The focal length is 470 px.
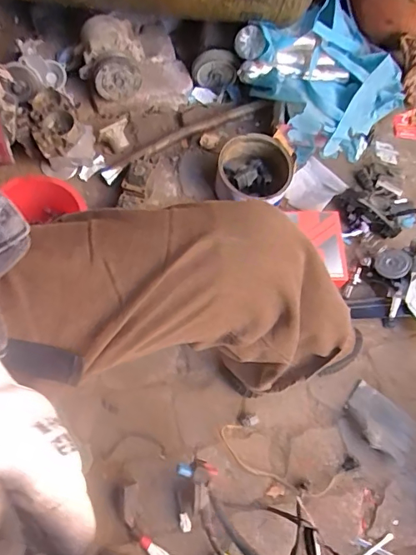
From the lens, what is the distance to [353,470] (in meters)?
0.838

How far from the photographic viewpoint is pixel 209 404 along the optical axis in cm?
87.2

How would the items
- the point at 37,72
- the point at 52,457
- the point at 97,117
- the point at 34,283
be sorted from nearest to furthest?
the point at 52,457 < the point at 34,283 < the point at 37,72 < the point at 97,117

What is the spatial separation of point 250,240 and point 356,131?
0.762 meters

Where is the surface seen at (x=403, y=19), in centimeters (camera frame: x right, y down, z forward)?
(46.1, -60.8, 110.8)

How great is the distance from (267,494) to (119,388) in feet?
1.067

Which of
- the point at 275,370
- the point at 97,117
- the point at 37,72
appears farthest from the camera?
the point at 97,117

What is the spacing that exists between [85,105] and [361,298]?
0.727 metres

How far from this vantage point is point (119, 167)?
0.991m

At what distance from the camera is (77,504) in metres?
0.247

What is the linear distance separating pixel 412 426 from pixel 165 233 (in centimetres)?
67.3

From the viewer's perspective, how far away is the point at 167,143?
3.403ft

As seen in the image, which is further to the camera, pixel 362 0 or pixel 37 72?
pixel 362 0

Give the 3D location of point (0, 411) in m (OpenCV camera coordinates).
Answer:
(-0.108, 0.070, 0.248)

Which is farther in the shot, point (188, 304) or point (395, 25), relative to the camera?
point (395, 25)

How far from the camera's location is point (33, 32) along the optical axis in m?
1.088

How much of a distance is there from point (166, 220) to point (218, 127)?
66.3cm

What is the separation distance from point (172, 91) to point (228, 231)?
74.3 cm

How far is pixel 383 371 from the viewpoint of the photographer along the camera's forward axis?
90.9 cm

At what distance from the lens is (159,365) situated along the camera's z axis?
907 millimetres

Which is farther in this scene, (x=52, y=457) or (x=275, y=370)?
(x=275, y=370)

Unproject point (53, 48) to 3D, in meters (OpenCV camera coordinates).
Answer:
(-0.346, -0.513, 1.072)

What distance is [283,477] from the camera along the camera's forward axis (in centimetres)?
83.0
